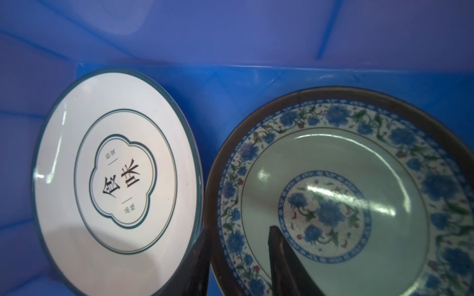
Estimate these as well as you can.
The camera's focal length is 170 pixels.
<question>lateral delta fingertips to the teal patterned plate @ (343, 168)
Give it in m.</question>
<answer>0.065 metres to the right.</answer>
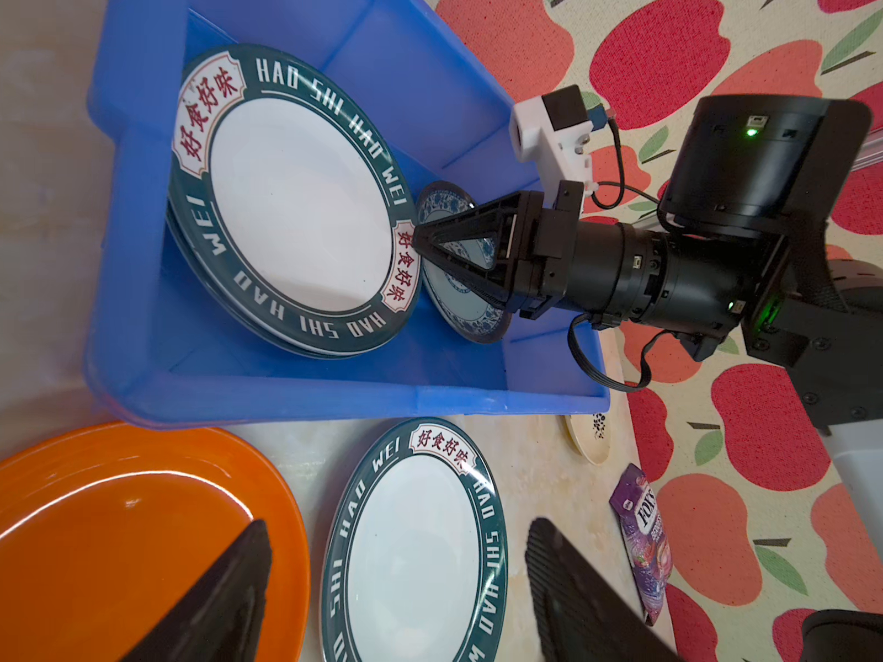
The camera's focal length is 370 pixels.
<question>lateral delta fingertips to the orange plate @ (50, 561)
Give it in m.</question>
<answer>0.124 metres to the left.</answer>
